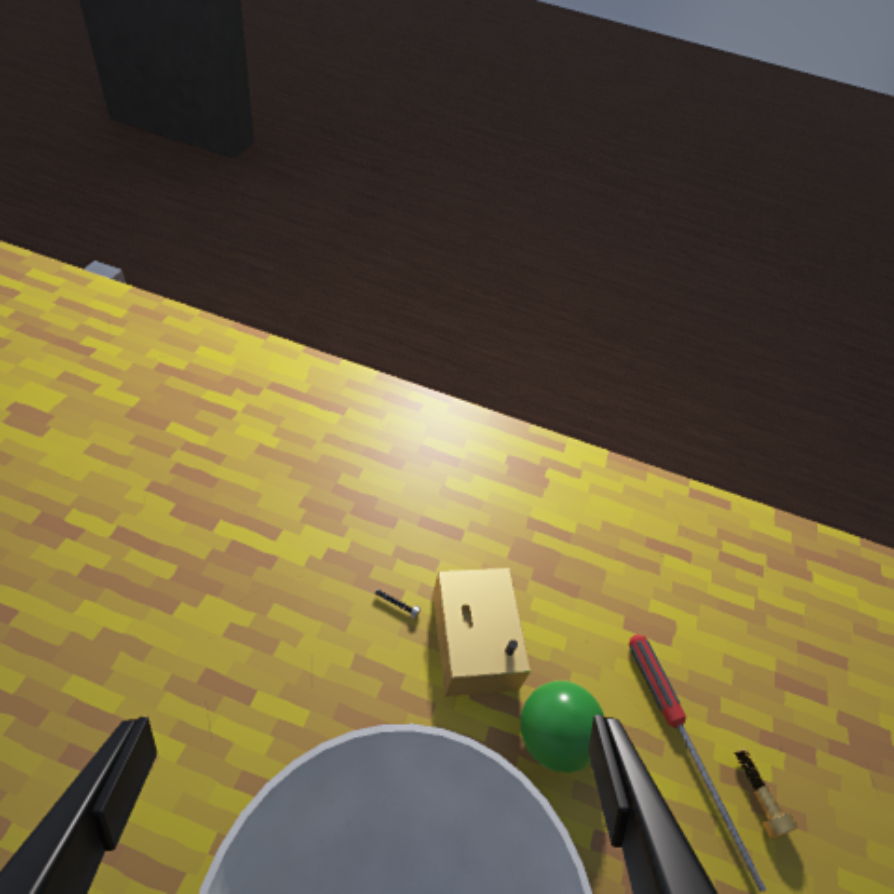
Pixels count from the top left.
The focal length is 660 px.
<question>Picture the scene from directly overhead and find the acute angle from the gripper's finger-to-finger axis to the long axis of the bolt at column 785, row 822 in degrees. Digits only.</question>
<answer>73</answer>
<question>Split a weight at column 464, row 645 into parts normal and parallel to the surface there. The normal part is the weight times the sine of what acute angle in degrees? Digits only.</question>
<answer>90</answer>
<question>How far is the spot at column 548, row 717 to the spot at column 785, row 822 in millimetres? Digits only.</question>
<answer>129</answer>
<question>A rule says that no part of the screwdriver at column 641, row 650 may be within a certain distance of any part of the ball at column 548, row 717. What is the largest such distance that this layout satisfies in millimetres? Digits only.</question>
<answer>43</answer>
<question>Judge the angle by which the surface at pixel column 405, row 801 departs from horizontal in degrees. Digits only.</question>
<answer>43</answer>
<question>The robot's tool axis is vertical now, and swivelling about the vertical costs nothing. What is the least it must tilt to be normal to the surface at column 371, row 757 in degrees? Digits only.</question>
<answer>64</answer>
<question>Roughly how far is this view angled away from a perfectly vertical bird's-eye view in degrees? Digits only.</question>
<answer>40</answer>
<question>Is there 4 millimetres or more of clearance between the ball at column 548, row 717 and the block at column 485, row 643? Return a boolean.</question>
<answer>true</answer>
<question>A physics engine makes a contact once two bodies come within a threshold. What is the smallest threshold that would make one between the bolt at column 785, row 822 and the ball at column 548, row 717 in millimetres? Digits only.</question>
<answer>76</answer>
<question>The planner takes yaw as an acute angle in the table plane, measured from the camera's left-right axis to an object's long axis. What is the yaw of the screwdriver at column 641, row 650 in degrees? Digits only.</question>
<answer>72</answer>
